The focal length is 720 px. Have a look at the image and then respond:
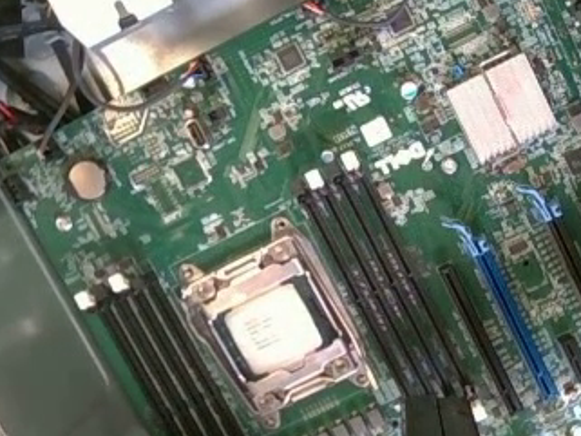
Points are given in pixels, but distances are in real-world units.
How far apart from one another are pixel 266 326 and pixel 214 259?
0.148 ft

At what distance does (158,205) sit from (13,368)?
0.106 m

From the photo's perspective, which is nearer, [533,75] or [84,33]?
[84,33]

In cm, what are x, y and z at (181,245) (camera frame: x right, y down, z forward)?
(-5.6, 1.4, 38.7)

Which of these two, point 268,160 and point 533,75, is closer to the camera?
point 533,75

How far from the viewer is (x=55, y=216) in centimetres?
39.2

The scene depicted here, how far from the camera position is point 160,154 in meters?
0.381

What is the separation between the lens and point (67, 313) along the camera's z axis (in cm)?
39.2

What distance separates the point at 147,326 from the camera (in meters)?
0.392

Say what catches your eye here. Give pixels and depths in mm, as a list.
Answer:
- green board (395, 167): 367 mm
- silvery cpu cover (310, 389): 385 mm
- pale silver cpu (266, 321): 379 mm

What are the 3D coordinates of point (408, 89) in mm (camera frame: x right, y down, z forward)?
(60, -66, 360)

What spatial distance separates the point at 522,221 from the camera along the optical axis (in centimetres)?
36.2

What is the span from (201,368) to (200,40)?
175mm

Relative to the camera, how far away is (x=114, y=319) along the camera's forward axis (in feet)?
1.288

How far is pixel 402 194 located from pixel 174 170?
0.119 meters

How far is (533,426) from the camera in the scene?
1.240 ft

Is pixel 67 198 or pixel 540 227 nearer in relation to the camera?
pixel 540 227

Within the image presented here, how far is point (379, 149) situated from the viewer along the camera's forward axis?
366 mm
